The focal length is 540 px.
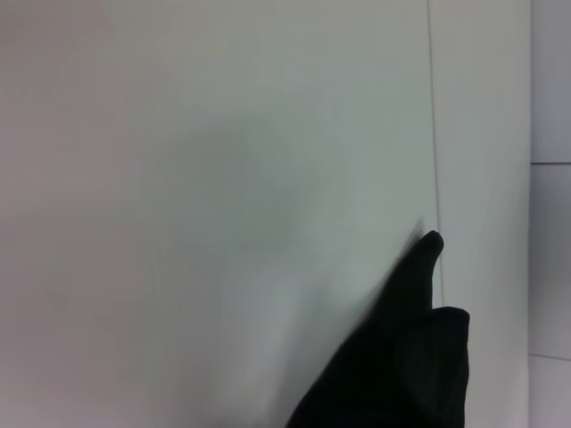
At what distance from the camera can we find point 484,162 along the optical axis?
1.725 feet

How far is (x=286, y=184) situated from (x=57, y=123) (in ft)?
0.300

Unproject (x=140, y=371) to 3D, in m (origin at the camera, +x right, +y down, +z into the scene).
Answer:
(-0.032, 0.035, 0.125)

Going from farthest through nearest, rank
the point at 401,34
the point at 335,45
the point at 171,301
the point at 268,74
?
the point at 401,34
the point at 335,45
the point at 268,74
the point at 171,301

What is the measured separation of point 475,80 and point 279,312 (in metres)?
0.366

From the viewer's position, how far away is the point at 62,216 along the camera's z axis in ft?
0.343

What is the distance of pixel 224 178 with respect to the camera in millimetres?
150

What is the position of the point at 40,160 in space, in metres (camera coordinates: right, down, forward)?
(-0.043, -0.010, 0.100)

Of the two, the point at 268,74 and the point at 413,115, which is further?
the point at 413,115

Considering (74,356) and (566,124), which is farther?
(566,124)

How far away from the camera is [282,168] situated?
7.04 inches

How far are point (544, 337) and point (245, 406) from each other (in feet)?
3.176

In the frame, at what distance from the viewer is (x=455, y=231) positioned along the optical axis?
1.387ft

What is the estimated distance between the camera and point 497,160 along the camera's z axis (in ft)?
1.946

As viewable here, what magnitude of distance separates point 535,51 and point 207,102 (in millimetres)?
843

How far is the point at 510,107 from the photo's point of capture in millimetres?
665

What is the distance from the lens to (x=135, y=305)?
123 millimetres

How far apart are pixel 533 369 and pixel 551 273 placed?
7.89 inches

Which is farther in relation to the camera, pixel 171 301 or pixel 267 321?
pixel 267 321

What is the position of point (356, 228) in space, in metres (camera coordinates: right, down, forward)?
(0.034, 0.005, 0.240)

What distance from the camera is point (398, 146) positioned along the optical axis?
0.953 ft

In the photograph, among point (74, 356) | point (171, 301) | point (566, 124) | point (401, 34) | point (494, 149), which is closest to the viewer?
point (74, 356)
